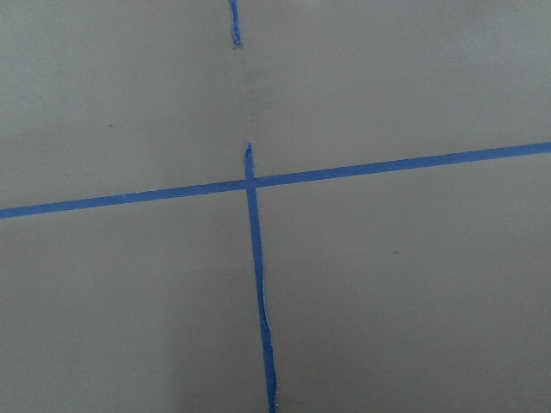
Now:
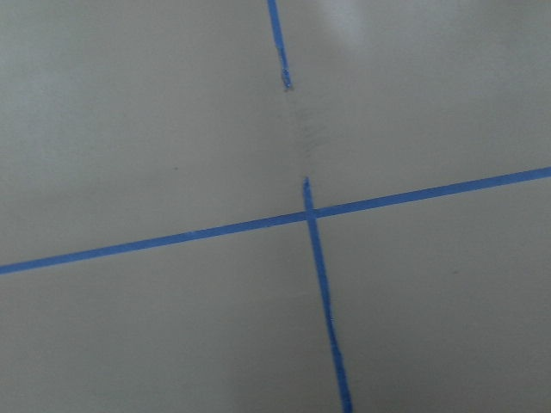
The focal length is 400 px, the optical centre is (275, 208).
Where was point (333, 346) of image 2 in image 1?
[263, 322]
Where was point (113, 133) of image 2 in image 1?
[46, 83]
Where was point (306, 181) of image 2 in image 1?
[249, 147]
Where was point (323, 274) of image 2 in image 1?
[258, 247]
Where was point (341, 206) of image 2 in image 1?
[283, 177]
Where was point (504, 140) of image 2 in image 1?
[460, 116]
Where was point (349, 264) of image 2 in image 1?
[287, 238]
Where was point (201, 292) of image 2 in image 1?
[129, 259]
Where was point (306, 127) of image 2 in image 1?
[252, 89]
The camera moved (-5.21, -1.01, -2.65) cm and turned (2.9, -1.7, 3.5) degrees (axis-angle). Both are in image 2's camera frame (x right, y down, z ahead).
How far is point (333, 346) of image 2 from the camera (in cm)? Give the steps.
Match in image 1: (263, 322)
Lens distortion: small
Without the rotation = (263, 322) rotated by (-2.9, 1.7, -3.5) degrees = (282, 344)
Shift in x = 282 - 333 = -51 px
Pixels from centre = 282 - 275 = 7 px
Depth = (focal length × move right - pixels from centre × move ahead) / shift = (400 × (-5.21) - 7 × (-2.65)) / (-51) = (-2084 - (-18.55)) / (-51) = -2065.45 / (-51) = 40.5 cm
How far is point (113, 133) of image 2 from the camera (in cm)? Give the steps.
Match in image 1: (46, 83)
Lens distortion: small
Without the rotation = (46, 83) rotated by (-2.9, 1.7, -3.5) degrees = (58, 120)
Shift in x = 58 - 113 = -55 px
Pixels from centre = 58 - 275 = -217 px
Depth = (focal length × move right - pixels from centre × move ahead) / shift = (400 × (-5.21) - (-217) × (-2.65)) / (-55) = (-2084 - 575.05) / (-55) = -2659.05 / (-55) = 48.3 cm
